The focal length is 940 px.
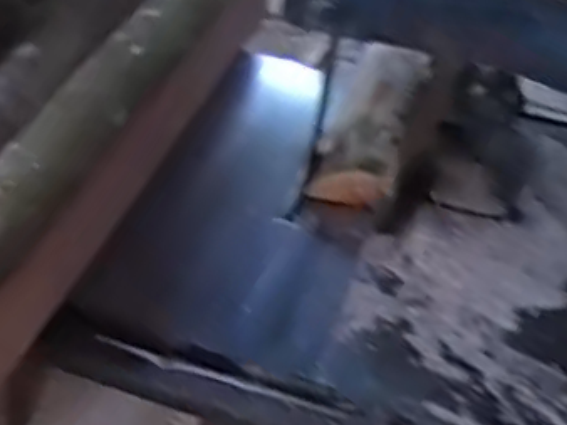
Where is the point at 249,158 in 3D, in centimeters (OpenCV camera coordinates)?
(-4.5, -7.0, 121.9)

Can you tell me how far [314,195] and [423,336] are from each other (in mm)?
252

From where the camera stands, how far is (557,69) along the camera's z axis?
72.1cm

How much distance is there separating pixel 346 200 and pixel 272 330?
24.7 centimetres

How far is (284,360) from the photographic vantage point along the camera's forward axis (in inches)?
38.19

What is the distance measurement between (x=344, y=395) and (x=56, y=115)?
1.405 ft

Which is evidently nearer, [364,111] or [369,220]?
[369,220]

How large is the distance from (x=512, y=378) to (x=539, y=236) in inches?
10.92

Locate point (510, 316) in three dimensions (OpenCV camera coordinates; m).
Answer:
(0.252, 0.115, 1.069)

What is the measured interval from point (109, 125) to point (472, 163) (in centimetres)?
48.2

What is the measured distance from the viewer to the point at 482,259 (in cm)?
113.4

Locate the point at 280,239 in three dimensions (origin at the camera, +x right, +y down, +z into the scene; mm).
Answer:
(-4, 32, 1137)

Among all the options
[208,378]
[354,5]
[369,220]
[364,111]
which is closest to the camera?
[354,5]

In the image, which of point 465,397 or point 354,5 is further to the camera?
point 465,397

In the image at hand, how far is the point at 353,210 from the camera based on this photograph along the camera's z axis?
3.887 ft

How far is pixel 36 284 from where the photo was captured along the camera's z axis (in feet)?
2.828

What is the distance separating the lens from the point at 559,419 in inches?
37.49

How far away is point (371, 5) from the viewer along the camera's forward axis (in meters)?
0.757

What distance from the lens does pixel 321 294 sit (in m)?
1.069

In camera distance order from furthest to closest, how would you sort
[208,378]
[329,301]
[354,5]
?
1. [329,301]
2. [208,378]
3. [354,5]

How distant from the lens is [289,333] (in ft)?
3.304

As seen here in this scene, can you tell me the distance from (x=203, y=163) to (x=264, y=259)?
0.277m
